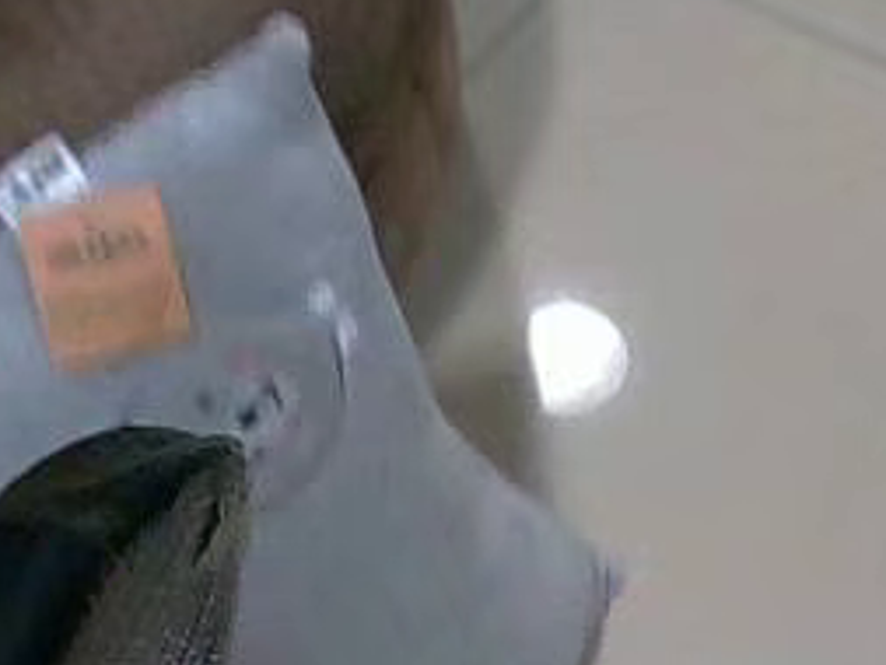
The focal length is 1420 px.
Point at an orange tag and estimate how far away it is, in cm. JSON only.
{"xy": [99, 250], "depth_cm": 43.5}
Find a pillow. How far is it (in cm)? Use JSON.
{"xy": [418, 617], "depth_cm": 57.2}
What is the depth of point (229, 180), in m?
0.448
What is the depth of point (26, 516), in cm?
8.0
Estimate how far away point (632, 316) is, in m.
0.865
